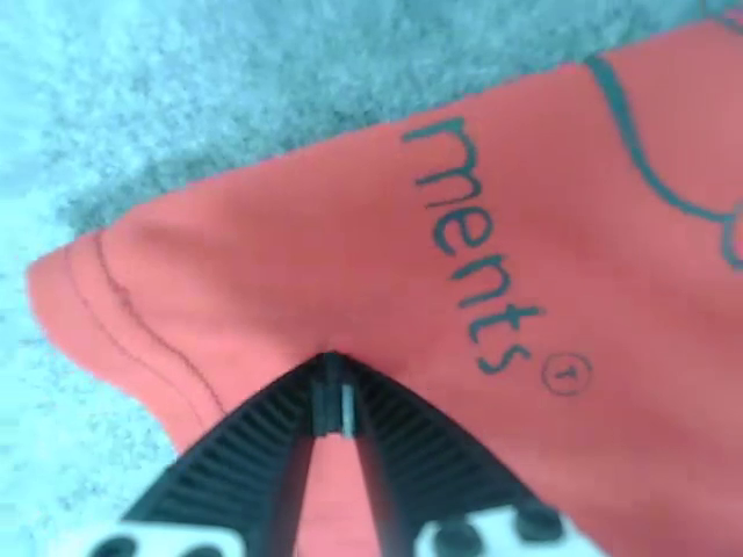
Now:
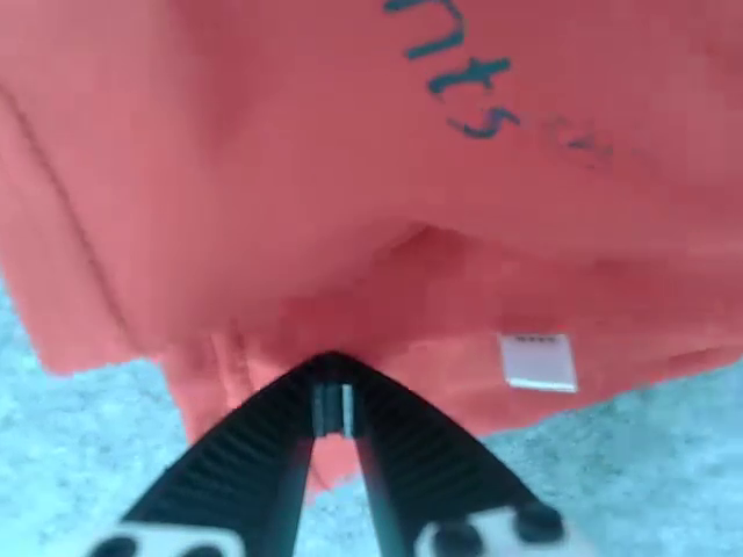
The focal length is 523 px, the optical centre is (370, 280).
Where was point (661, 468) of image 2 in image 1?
out of view
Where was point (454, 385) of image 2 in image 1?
out of view
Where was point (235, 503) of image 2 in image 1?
on the gripper
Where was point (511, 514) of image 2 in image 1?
on the gripper
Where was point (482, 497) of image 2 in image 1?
on the gripper
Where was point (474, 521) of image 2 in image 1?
on the gripper
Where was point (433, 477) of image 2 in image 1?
on the gripper
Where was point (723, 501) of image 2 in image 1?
out of view
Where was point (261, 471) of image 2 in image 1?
on the gripper
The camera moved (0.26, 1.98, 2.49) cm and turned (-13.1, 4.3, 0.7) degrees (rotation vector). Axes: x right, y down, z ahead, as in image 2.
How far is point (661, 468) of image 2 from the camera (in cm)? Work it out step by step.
Match in image 1: out of view, so can't triangulate
Estimated depth ≈ 17.4 cm
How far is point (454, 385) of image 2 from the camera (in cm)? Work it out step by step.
Match in image 1: out of view, so can't triangulate
Estimated depth ≈ 13.0 cm
